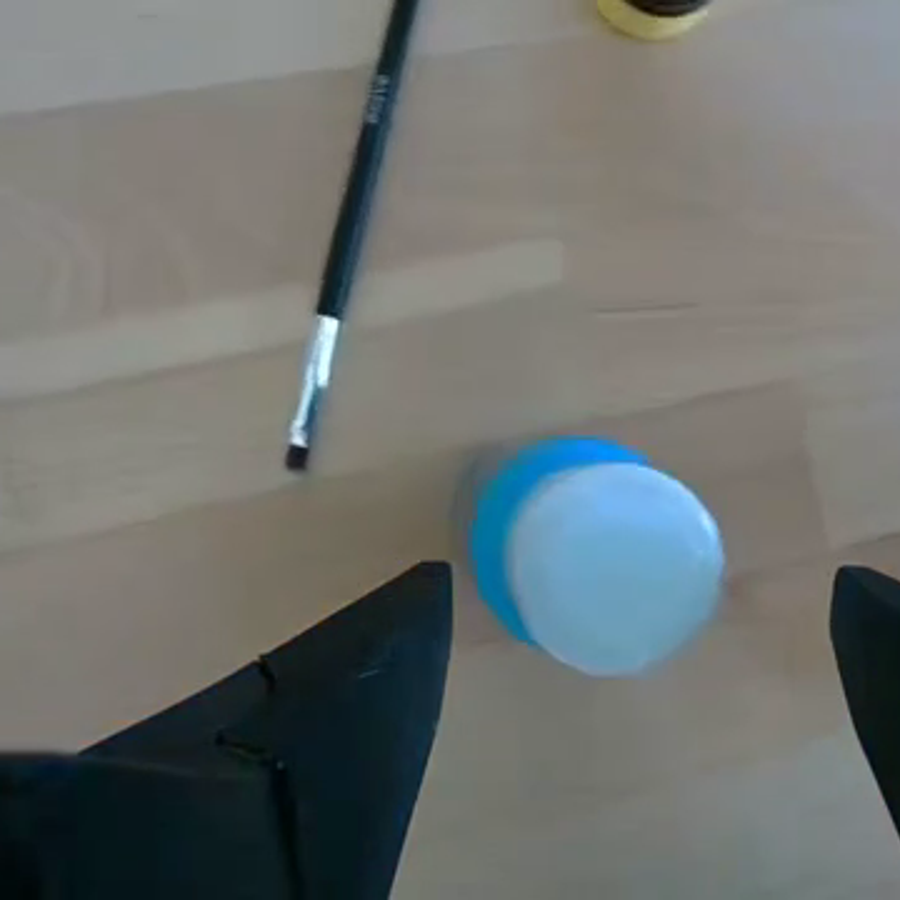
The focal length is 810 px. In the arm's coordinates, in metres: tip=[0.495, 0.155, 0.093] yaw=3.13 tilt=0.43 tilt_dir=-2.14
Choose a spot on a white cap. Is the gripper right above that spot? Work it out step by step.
White cap: pixel (616, 551)
Where the gripper would land: (639, 599)
Gap right in the image ≈ -0.005 m
Gap up in the image ≈ 0.007 m
Image right, in the arm's axes = (cos(yaw), sin(yaw)) = (cos(3.13), sin(3.13)) = (-1.000, 0.012)
Image up, in the arm's axes = (-sin(yaw), cos(yaw)) = (-0.012, -1.000)
Move = gap right × image right + gap up × image up = -0.005 × (-1.000, 0.012) + 0.007 × (-0.012, -1.000) = (0.005, -0.007) m
Target = tip + move = (0.495, 0.155) + (0.005, -0.007) = (0.500, 0.148) m
Distance to move = √(0.005² + (-0.007)²) = 0.009 m
Lined up (within 0.02 m)? 0.009 < 0.02, so yes
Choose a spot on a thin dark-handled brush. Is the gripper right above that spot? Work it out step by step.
Thin dark-handled brush: pixel (343, 221)
Where the gripper would land: (639, 599)
Gap right in the image ≈ -0.042 m
Gap up in the image ≈ 0.075 m
Image right, in the arm's axes = (cos(yaw), sin(yaw)) = (cos(3.13), sin(3.13)) = (-1.000, 0.012)
Image up, in the arm's axes = (-sin(yaw), cos(yaw)) = (-0.012, -1.000)
Move = gap right × image right + gap up × image up = -0.042 × (-1.000, 0.012) + 0.075 × (-0.012, -1.000) = (0.041, -0.076) m
Target = tip + move = (0.495, 0.155) + (0.041, -0.076) = (0.536, 0.079) m
Distance to move = √(0.041² + (-0.076)²) = 0.086 m
Lined up (within 0.02 m)? 0.086 ≥ 0.02, so no
